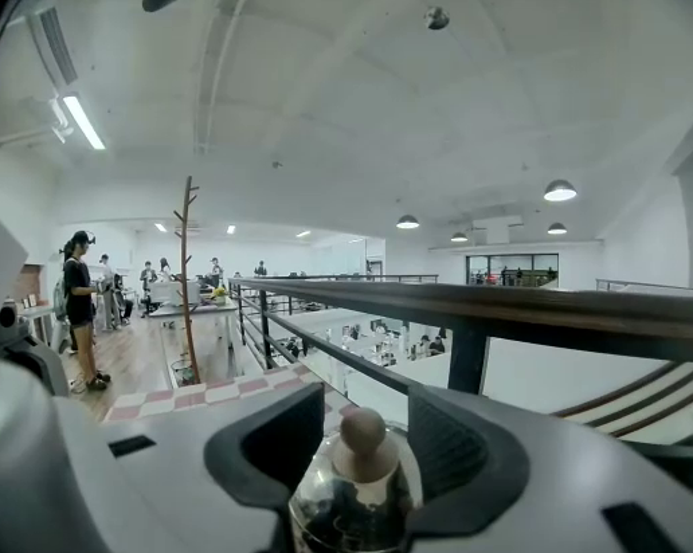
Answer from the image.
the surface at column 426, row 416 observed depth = 7 cm
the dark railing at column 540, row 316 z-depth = 20 cm
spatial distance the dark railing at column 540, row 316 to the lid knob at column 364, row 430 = 27 cm
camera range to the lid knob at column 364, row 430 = 9 cm
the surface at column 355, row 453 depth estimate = 9 cm
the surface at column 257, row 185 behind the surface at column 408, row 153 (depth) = 70 cm
